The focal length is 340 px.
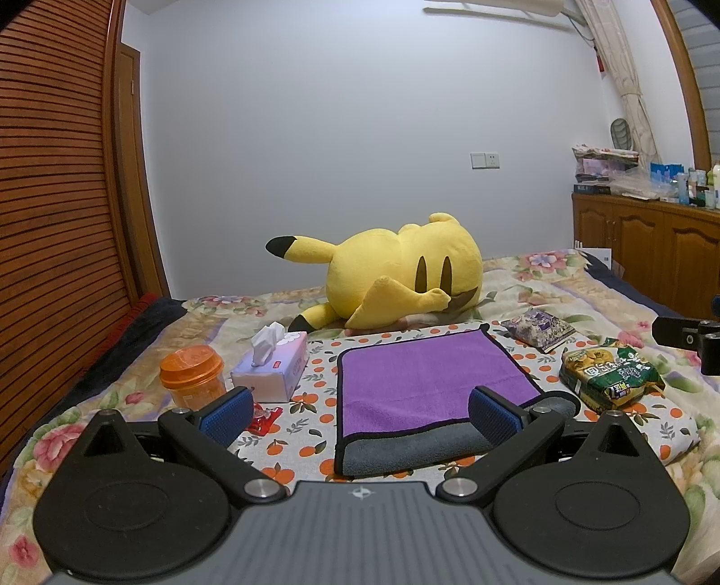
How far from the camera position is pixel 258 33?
4.532 feet

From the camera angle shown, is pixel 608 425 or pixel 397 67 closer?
pixel 608 425

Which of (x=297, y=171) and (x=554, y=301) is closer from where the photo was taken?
(x=554, y=301)

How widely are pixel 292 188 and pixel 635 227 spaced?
1820mm

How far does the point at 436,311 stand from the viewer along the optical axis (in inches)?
29.66

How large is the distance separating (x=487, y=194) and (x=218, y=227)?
1.56 m

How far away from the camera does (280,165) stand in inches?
66.12

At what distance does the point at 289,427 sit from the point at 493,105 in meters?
1.96

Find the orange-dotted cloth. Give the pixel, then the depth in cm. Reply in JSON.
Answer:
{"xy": [315, 423], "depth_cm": 44.4}

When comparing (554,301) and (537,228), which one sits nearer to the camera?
(554,301)

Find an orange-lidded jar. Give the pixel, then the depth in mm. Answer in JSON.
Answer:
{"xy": [194, 378], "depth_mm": 337}

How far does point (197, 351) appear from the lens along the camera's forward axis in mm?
377

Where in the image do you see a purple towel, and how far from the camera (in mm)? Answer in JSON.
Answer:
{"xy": [428, 383], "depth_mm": 501}

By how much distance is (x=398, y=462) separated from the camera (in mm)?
339

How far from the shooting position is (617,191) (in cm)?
130.1

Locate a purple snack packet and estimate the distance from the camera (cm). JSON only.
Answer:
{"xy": [538, 329], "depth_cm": 56.4}

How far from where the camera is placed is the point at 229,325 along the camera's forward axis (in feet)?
2.90

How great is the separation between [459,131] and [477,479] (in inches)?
76.76

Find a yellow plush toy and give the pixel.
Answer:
(396, 279)

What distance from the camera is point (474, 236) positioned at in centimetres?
182.5

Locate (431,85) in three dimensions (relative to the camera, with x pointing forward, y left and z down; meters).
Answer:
(1.538, -0.381, -1.270)

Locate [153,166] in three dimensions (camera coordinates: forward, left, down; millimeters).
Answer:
(1629, 1295, -896)

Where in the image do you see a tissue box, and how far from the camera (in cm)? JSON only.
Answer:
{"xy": [272, 369], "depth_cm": 48.9}
